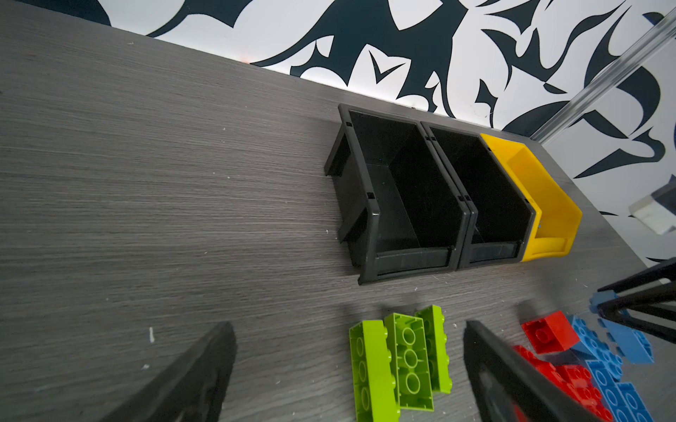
Measured against the yellow bin seen at <557, 211>, the lime green lego seen at <430, 314> falls to the left in the image.
The translation of the lime green lego seen at <430, 314> that puts it where the lime green plastic brick seen at <374, 381> is, in camera coordinates, is 6.0 centimeters to the left, 2.3 centimeters down and 5.3 centimeters back.
toward the outer black bin seen at <405, 211>, the camera-relative depth direction for the lime green lego seen at <430, 314>: farther
Relative to the yellow bin seen at <557, 211>, the outer black bin seen at <405, 211> is on the left in the image.
Compared with the lime green plastic brick seen at <374, 381>, the yellow bin seen at <557, 211> is, in distance from the camera, farther.
Along the image's vertical axis, the lime green lego seen at <430, 314> is displaced from the yellow bin seen at <557, 211> in this direction: down.
